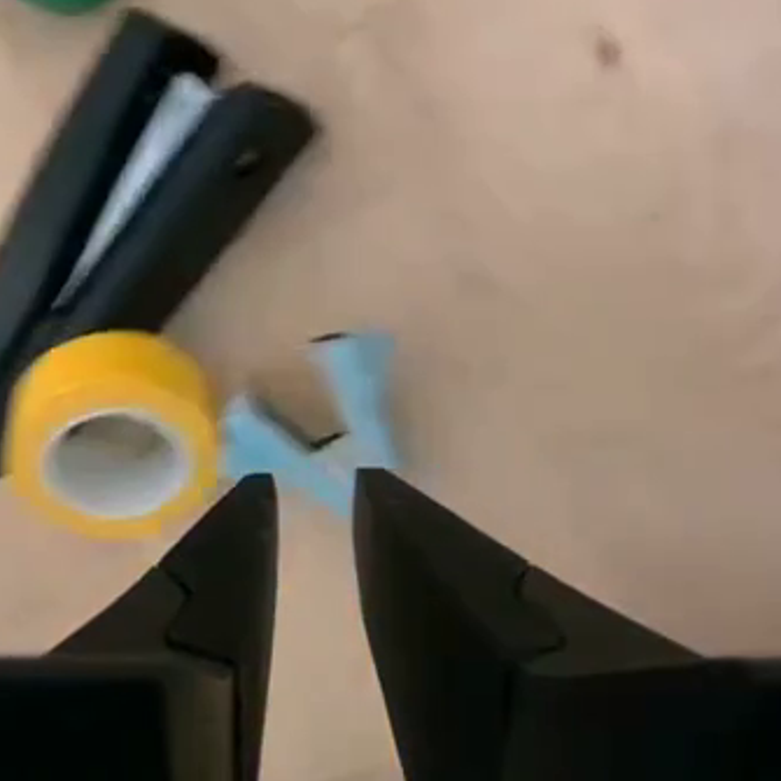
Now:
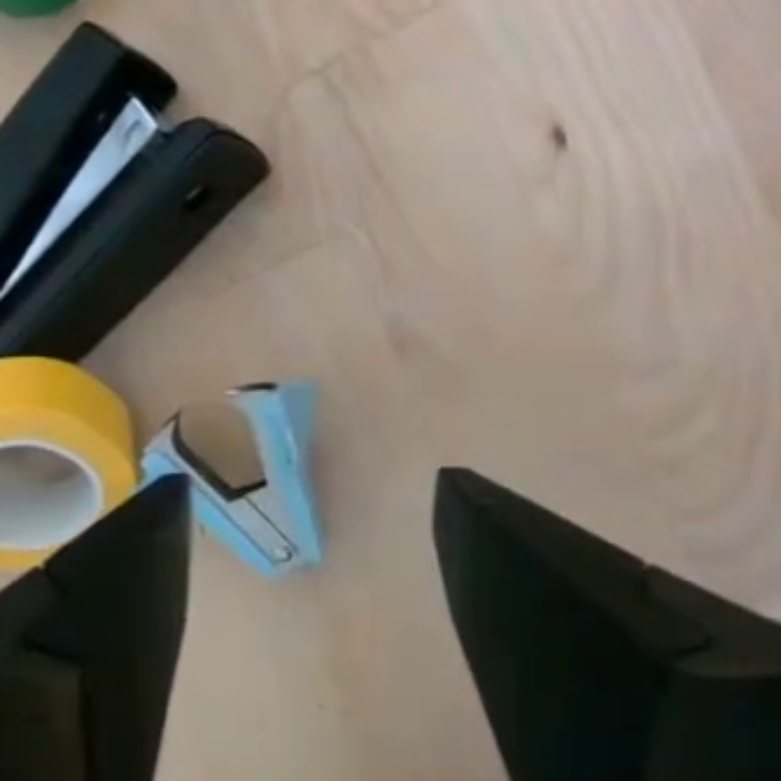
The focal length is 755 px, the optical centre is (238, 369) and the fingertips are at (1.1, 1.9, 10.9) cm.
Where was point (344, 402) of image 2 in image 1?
[416, 342]
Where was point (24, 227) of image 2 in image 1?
[89, 212]
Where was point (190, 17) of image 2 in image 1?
out of view
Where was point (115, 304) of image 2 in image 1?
[184, 273]
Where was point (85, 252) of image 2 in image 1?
[151, 228]
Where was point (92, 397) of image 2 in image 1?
[170, 364]
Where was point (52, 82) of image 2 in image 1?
[103, 70]
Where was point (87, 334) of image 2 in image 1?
[161, 304]
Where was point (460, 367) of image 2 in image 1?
[528, 295]
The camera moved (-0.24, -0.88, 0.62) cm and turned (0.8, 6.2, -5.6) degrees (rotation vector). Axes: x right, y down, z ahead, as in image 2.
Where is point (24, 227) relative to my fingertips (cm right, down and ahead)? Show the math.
Match in image 1: (89, 212)
Lens distortion: small
With the camera's turn undone = (89, 212) rotated by (-0.8, -6.2, 5.6) degrees = (19, 201)
Shift in y = 201 - 227 = -26 px
Pixels from centre = 201 - 369 = -168 px
Depth = (focal length * move down - pixels from centre * move ahead) / shift = (755 * (-0.88) - (-168) * 0.62) / (-26) = (-664.4 - (-104.16)) / (-26) = -560.24 / (-26) = 21.5 cm
Right of the camera = (x - centre x) * depth / focal length = (24 - 238) * 21.5 / 755 = -6.1 cm
Down from the camera = (y - centre y) * depth / focal length = (227 - 369) * 21.5 / 755 = -4.0 cm
From the fingertips = (right, down, depth) - fingertips = (-6.1, -4.0, 21.5) - (1.1, 1.9, 10.9) = (-7.2, -5.9, 10.6) cm
Between the fingers? no
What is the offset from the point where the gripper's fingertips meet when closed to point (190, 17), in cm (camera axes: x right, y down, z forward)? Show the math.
Match in image 1: out of view, so can't triangulate
Depth by eye: about 22.1 cm
Right of the camera = (x - centre x) * depth / focal length = (190 - 238) * 22.1 / 755 = -1.4 cm
Down from the camera = (y - centre y) * depth / focal length = (17 - 369) * 22.1 / 755 = -10.3 cm
From the fingertips = (right, down, depth) - fingertips = (-1.4, -10.3, 22.1) - (1.1, 1.9, 10.9) = (-2.5, -12.2, 11.2) cm
Between the fingers? no
